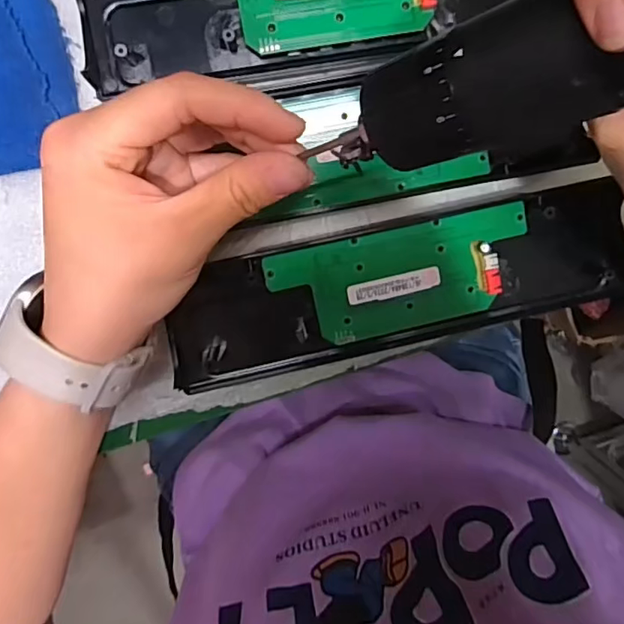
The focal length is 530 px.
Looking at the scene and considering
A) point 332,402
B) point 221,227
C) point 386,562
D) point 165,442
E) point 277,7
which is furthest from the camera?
point 165,442

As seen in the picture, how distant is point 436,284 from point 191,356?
13.3 centimetres

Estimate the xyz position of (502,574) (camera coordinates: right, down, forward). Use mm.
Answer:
(79, 105, 236)

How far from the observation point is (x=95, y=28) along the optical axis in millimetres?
243

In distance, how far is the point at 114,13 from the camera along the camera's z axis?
24.5 centimetres

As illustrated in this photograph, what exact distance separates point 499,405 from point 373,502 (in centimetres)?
18.0

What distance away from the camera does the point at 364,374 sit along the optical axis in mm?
420

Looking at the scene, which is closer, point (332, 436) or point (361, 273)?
point (361, 273)

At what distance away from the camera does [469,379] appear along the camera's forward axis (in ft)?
1.412

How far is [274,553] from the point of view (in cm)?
28.8

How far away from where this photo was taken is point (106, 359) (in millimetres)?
204

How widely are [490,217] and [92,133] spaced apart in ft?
0.637

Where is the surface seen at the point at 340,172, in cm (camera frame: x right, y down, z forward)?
(1.5, -7.4, 26.8)

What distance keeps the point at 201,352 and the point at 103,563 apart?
1.075 meters

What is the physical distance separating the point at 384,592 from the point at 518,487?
0.080m

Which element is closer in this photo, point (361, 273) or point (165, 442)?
point (361, 273)

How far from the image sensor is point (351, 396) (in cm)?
40.8

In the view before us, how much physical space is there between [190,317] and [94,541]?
3.519 feet

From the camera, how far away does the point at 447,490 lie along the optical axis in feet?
0.929

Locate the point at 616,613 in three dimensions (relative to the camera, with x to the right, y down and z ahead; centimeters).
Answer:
(11.4, 11.0, 21.3)

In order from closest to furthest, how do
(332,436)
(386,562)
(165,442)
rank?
(386,562), (332,436), (165,442)

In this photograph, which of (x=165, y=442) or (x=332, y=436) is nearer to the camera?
(x=332, y=436)

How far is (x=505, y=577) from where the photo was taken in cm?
23.4
